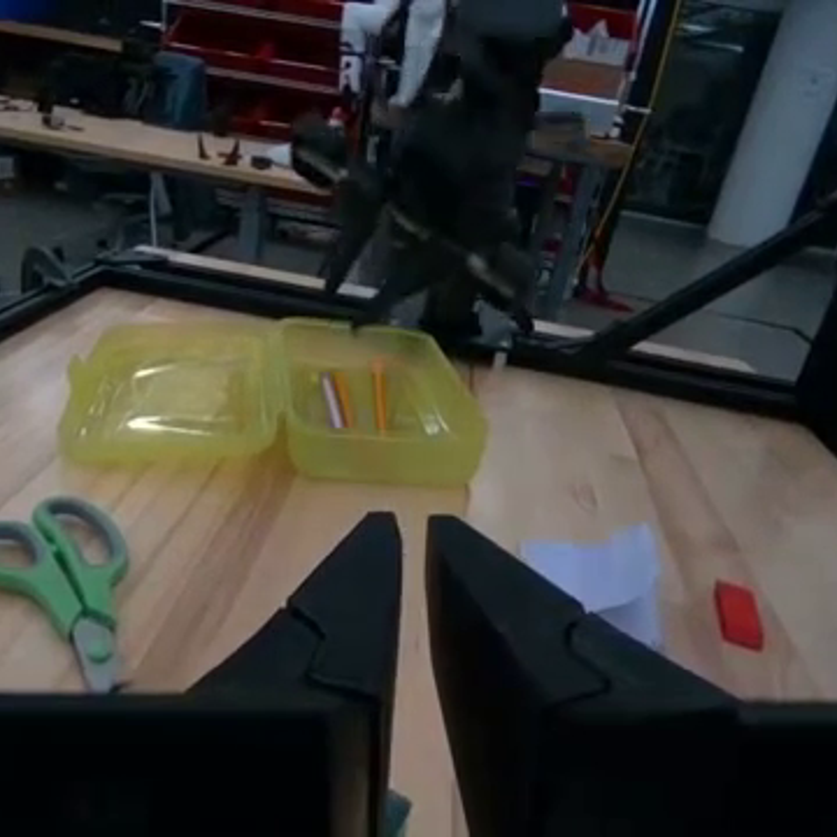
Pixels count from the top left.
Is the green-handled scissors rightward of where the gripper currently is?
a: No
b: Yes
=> a: No
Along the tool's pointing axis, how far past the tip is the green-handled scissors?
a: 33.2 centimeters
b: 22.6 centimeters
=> b: 22.6 centimeters
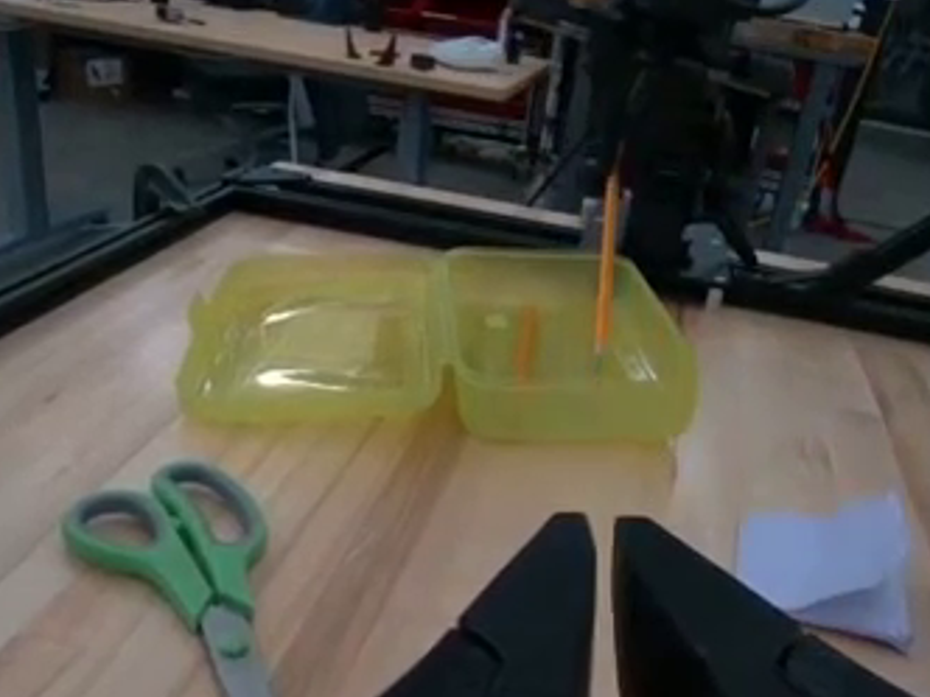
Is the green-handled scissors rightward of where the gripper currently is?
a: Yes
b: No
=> b: No
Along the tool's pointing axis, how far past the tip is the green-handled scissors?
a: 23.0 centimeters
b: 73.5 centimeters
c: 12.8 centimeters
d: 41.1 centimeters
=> a: 23.0 centimeters
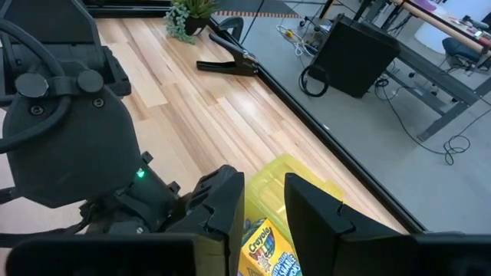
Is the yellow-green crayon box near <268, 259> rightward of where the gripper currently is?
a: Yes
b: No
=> a: Yes
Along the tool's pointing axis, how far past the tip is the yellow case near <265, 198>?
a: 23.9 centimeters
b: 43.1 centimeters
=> a: 23.9 centimeters
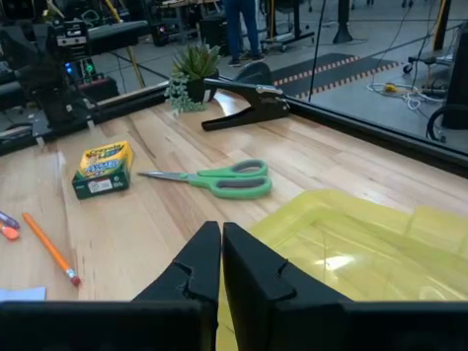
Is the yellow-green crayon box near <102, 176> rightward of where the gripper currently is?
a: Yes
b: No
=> b: No
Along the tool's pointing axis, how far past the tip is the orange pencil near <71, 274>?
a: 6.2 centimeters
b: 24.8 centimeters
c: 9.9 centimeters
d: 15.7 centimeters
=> d: 15.7 centimeters
